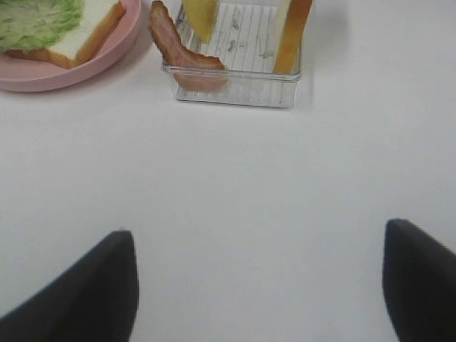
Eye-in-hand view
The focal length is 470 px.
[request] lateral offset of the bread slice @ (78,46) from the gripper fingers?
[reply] left 17.2 centimetres
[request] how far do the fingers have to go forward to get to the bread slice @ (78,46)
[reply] 39.6 centimetres
